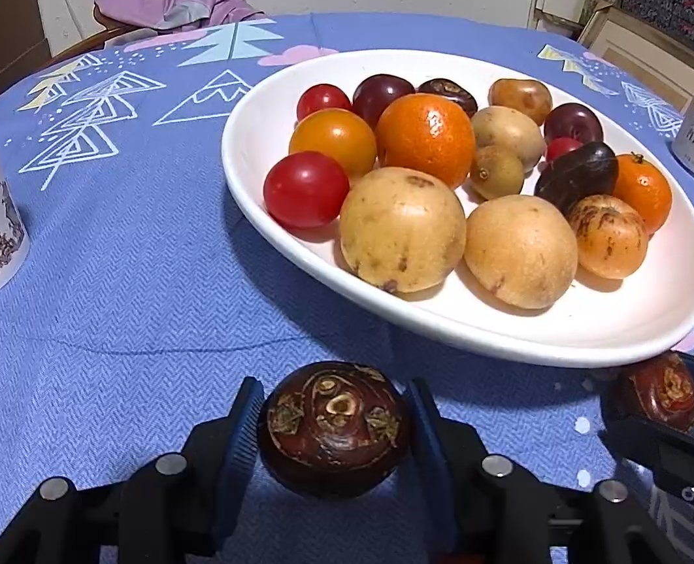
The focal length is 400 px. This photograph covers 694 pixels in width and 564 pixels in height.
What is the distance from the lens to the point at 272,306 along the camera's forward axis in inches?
5.83

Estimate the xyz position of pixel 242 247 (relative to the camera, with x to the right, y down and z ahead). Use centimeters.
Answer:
(-4.5, -1.5, 16.7)

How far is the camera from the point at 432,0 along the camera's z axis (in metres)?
1.084

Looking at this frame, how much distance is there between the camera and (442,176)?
0.157m

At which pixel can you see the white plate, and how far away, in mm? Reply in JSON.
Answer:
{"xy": [632, 344], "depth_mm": 99}

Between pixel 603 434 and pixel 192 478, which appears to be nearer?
pixel 192 478

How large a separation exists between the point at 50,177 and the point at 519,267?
266mm

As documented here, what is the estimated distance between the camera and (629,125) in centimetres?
31.8

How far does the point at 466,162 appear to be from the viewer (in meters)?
0.160

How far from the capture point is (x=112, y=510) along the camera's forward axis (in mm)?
64

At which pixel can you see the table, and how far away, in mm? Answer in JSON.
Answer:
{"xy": [90, 331], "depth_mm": 134}

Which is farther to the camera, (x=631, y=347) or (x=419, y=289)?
(x=419, y=289)

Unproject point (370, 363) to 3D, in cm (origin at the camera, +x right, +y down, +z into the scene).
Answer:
(0.8, 2.8, 13.5)

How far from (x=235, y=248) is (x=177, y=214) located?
40mm

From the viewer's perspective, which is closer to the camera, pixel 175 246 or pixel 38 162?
pixel 175 246

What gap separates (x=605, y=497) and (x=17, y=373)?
0.191m

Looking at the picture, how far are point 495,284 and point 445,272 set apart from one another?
21 millimetres

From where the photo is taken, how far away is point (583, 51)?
0.466m

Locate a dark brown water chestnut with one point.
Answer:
(335, 425)

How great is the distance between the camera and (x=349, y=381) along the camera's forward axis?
0.351 ft
